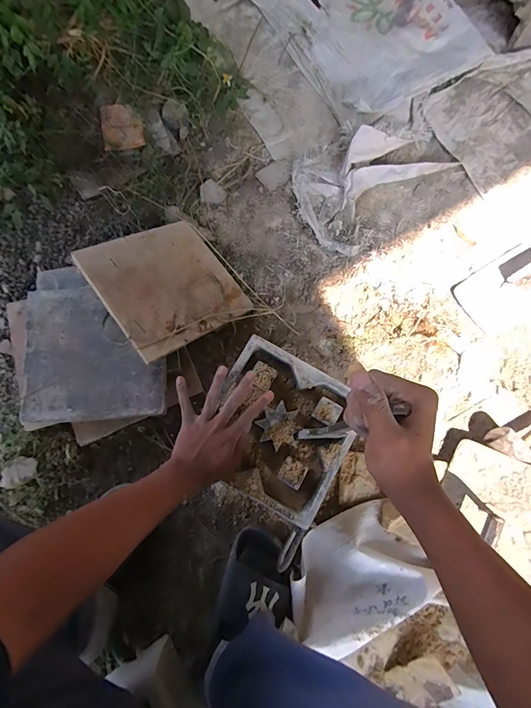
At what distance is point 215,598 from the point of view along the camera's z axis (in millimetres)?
622

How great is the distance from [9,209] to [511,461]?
1.096 metres

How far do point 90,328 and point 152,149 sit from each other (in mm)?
431

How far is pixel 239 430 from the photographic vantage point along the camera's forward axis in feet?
1.728

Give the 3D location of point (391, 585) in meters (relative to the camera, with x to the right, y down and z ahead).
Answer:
(0.210, 0.386, 0.583)

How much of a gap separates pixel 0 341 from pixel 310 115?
0.839 meters

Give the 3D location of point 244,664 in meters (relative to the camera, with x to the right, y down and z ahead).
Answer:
(-0.028, 0.428, 0.482)

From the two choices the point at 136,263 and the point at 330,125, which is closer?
the point at 136,263

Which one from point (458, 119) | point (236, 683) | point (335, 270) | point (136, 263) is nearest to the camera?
point (236, 683)

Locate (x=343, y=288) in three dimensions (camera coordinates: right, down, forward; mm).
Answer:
(169, -142, 757)

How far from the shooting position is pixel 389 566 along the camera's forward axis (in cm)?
58.5

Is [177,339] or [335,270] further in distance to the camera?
[335,270]

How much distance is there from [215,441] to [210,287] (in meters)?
0.328

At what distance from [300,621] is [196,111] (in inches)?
41.52

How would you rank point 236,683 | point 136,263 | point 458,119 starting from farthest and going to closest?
point 458,119 → point 136,263 → point 236,683

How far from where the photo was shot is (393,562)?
0.585 meters

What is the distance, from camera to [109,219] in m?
0.755

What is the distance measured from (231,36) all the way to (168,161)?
0.390 m

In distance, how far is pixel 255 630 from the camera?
505 millimetres

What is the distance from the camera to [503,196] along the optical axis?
80.9 centimetres

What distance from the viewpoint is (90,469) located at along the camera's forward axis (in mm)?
673

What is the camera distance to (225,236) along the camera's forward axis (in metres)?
0.774

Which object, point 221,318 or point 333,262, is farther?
point 333,262
